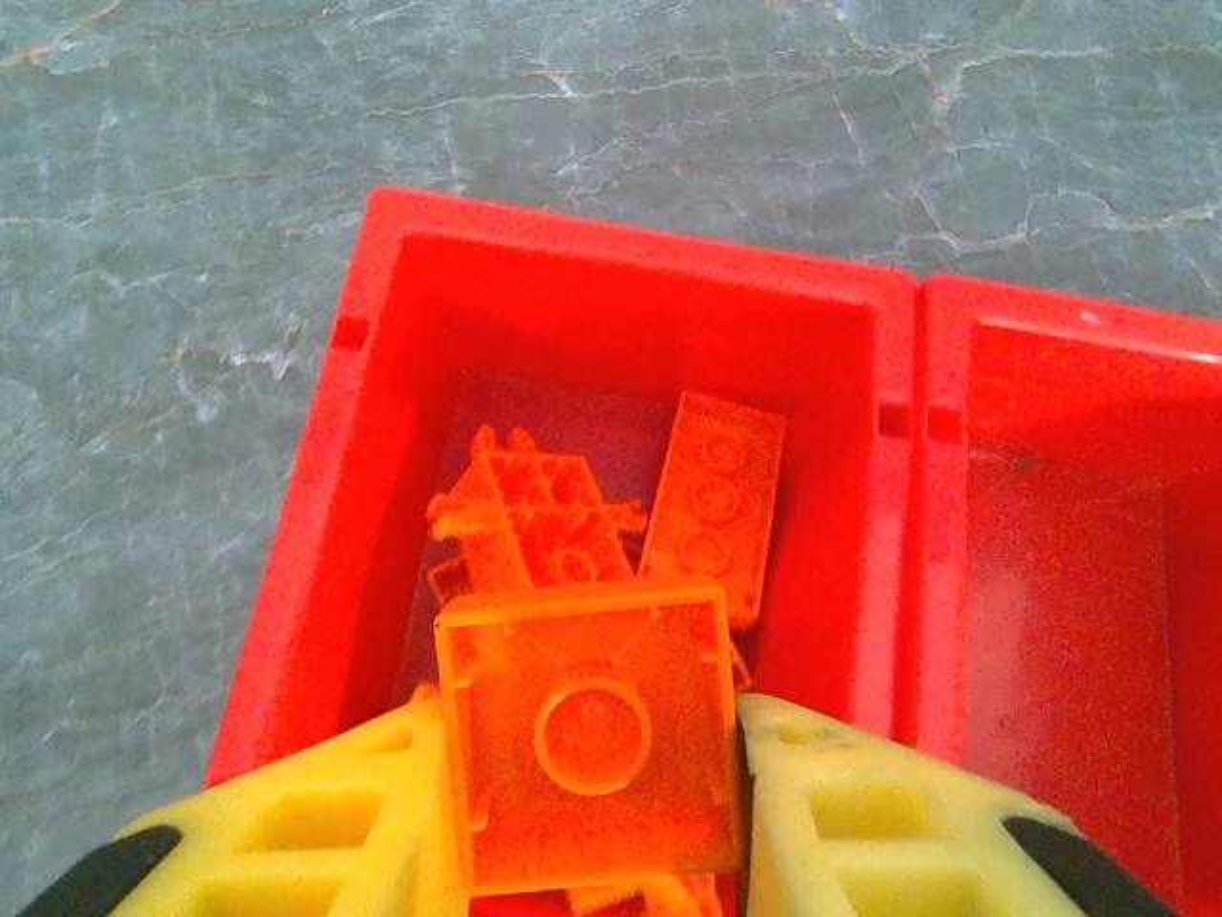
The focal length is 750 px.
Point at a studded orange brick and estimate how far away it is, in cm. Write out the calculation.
Position in the image: (716, 501)
Edge pixels: (655, 499), (771, 522)
Size in pixels = √((771 - 655)² + (522 - 499)²) = 118 px
Real size ≈ 3.1 cm
Depth = focal length · real size / size in pixels = 750 · 3.1 / 118 = 19.7 cm
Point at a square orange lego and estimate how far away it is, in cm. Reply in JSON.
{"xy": [589, 736], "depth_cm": 8.2}
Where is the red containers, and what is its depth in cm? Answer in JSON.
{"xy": [325, 516], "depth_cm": 14.1}
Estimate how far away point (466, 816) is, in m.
0.081
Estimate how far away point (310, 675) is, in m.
0.144
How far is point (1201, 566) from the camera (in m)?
0.211
